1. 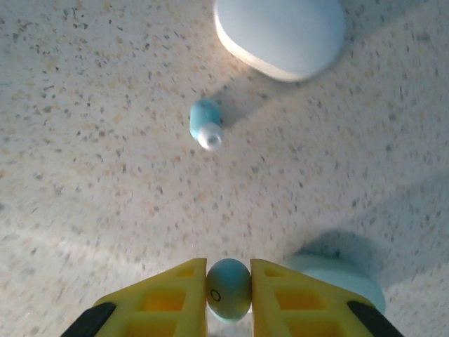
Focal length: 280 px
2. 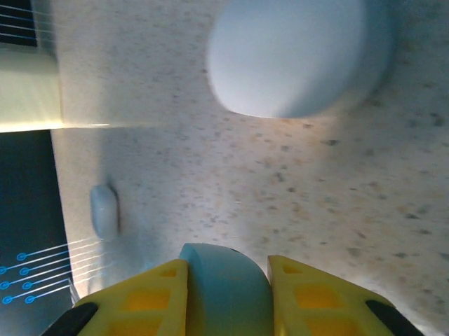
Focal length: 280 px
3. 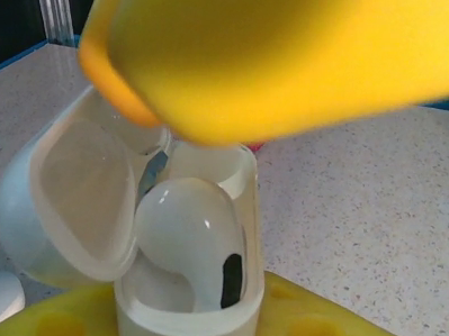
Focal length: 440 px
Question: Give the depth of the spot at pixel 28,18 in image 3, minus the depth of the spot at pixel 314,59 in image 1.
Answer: 24.2 inches

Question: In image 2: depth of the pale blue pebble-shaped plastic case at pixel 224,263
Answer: 3.4 inches

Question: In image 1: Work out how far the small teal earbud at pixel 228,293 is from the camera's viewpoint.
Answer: 3.3 inches

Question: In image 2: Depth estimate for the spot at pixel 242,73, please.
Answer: 3.5 inches

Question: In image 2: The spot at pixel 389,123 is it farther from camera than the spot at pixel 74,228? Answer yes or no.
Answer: no

